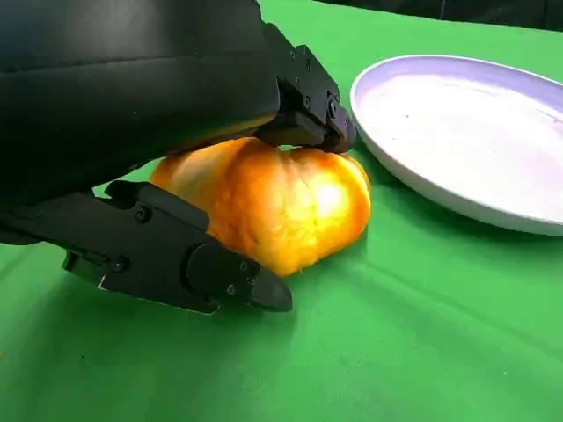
Q1. Could you work out the distance between the plate located at [457, 133] and the bread located at [281, 206] (cm)? Digits only.
A1. 18.4

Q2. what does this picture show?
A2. a black robot gripper is around a shiny orange-brown object that looks like a bread roll, on a green surface next to a pale round plate.

Q3. Relative to the camera, is the plate located at [457, 133] farther off than the bread located at [281, 206]? Answer yes or no.
A3. yes

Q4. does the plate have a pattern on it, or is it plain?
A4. it looks plain

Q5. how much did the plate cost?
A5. can't tell from the photo

Q6. Pixel [320, 53]: how much farther than pixel [195, 222] (cm)? Digits only.
A6. 24.1

